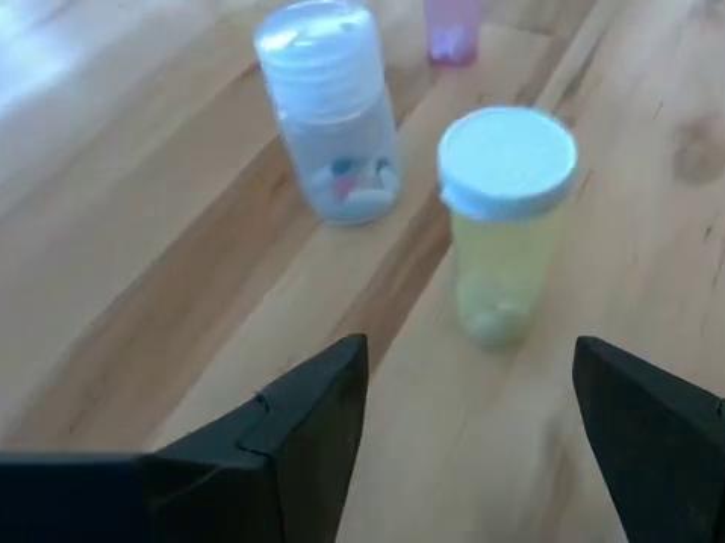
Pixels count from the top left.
Q1. If the picture loses rows of pixels from its top, does the yellowish medicine bottle @ 509,148 outlast the pink bottle @ 460,52?
Options: yes | no
A1. yes

Q2. Suppose the image is cut down the middle and the two halves trade places. Would the yellowish medicine bottle @ 509,148 then sit in the right-hand half?
Options: yes | no
A2. no

Q3. If they were matching objects, which would take up more pixels in this wrist-camera shot, the yellowish medicine bottle @ 509,148 or the pink bottle @ 460,52?
Options: the pink bottle | the yellowish medicine bottle
A3. the yellowish medicine bottle

Q4. In a camera coordinate system whose z axis points into the scene, would the yellowish medicine bottle @ 509,148 sit at a higher z than the pink bottle @ 460,52?
Options: yes | no
A4. no

Q5. Suppose a camera move to centre the yellowish medicine bottle @ 509,148 is too large. Which side of centre will the yellowish medicine bottle @ 509,148 end up on, right or left?
Options: left | right
A5. left

